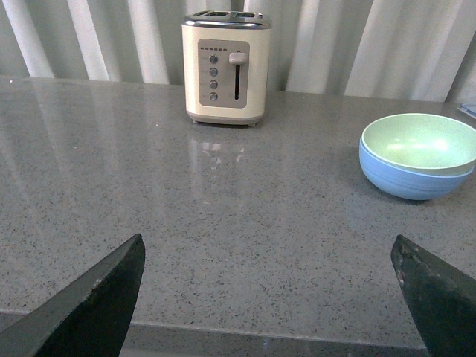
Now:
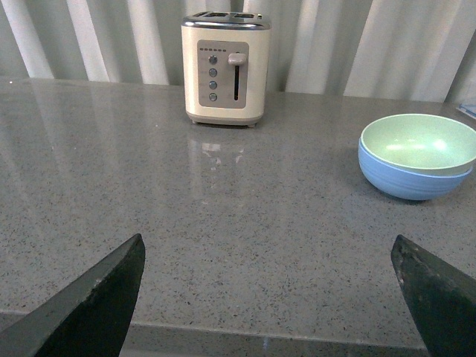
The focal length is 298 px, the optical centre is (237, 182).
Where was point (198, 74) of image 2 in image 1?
[199, 74]
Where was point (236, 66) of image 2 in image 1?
[237, 65]
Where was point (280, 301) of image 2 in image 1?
[281, 301]
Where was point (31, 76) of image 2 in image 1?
[31, 75]
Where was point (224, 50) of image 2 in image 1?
[225, 50]
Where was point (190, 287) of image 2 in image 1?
[190, 287]
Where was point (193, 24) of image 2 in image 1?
[194, 23]
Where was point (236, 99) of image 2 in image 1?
[236, 98]
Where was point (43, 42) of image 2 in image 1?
[43, 41]
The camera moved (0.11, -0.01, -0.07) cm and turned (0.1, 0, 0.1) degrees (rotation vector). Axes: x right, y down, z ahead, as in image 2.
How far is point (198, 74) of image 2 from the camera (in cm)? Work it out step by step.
Same point in image 1: (199, 74)
Lens distortion: small
With the camera's turn undone = (199, 74) rotated by (-0.1, 0, -0.1) degrees = (199, 75)
Disparity in x = 199 − 198 = 1 px, too small to triangulate
Depth ≈ 50.2 cm
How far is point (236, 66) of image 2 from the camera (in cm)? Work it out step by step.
Same point in image 1: (237, 65)
Lens distortion: small
With the camera's turn undone = (237, 65) rotated by (-0.1, 0, -0.1) degrees = (237, 66)
Disparity in x = 237 − 236 = 1 px, too small to triangulate
Depth ≈ 48.8 cm
